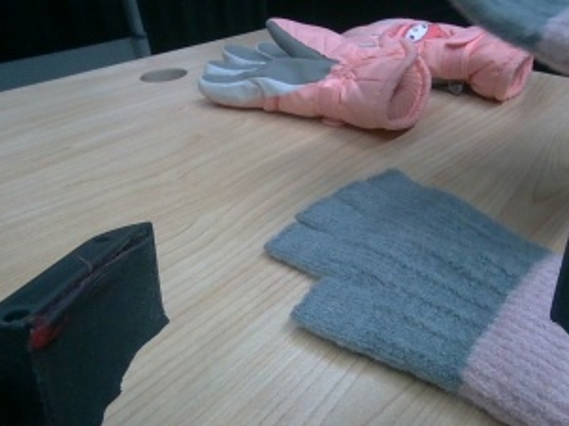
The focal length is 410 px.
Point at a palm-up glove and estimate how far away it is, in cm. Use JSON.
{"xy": [466, 55], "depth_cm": 34.0}
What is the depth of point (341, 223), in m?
0.203
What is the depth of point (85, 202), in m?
0.240
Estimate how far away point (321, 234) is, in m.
0.198
